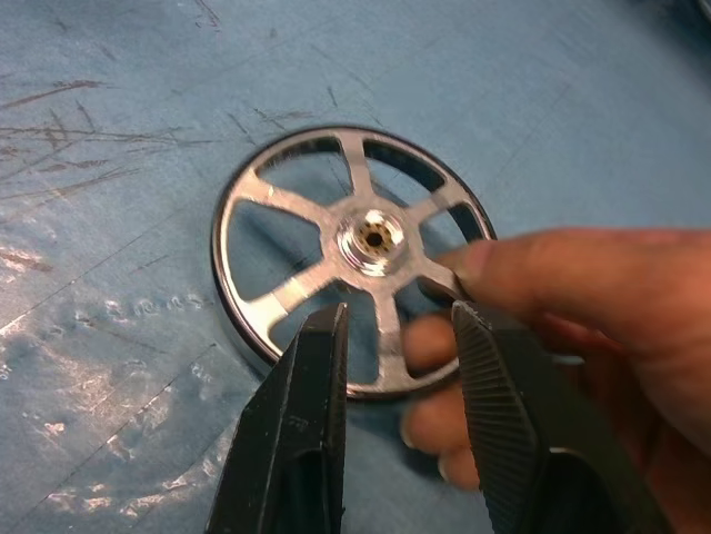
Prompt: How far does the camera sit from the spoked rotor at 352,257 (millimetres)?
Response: 119 mm.

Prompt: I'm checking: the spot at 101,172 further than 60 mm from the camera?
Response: Yes.

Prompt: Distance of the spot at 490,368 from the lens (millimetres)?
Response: 78 mm.

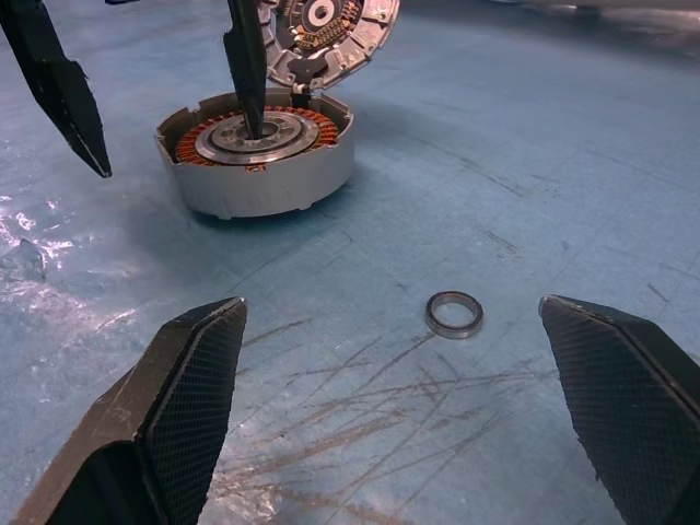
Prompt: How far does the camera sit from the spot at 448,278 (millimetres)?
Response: 177 mm.

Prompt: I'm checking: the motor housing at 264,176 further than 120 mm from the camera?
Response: Yes.

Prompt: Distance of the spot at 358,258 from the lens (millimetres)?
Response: 187 mm.

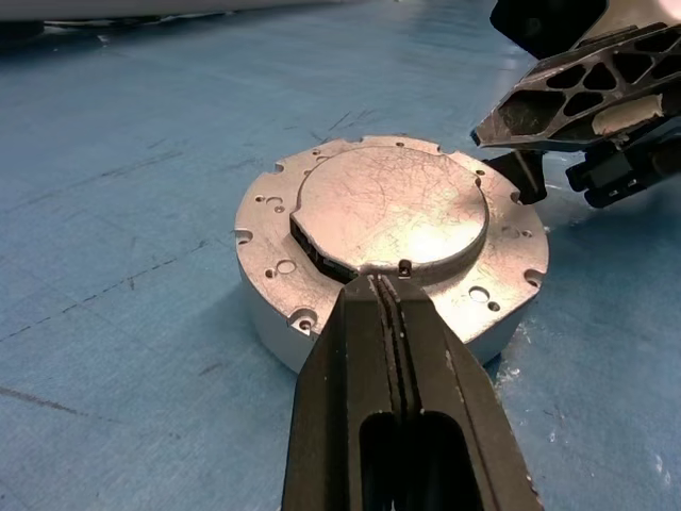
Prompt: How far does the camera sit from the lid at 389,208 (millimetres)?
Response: 125 mm.

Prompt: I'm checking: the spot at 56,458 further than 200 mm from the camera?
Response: No.

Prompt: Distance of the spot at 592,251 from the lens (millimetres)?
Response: 181 mm.

